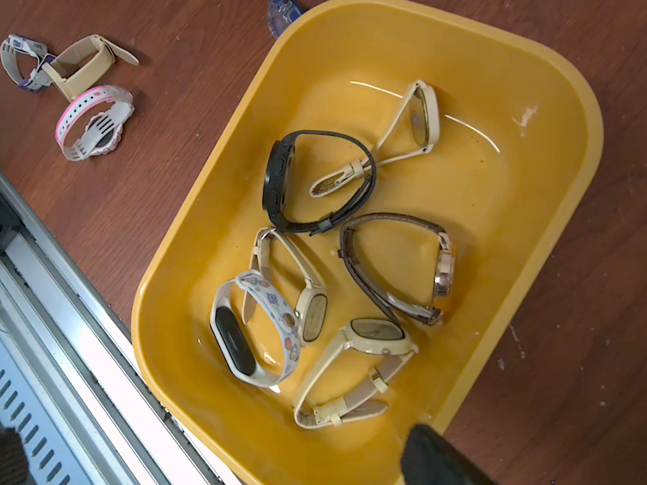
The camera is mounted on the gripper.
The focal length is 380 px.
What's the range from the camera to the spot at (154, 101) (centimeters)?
The depth is 29.1 cm.
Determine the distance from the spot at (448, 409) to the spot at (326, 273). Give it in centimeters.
My estimate is 9.8 cm.
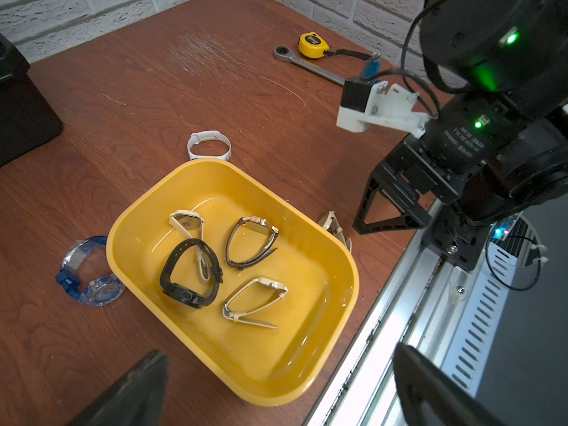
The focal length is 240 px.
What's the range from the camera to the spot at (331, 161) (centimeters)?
The depth is 39.7 cm.
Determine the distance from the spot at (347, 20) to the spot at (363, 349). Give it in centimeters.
My estimate is 67.2 cm.
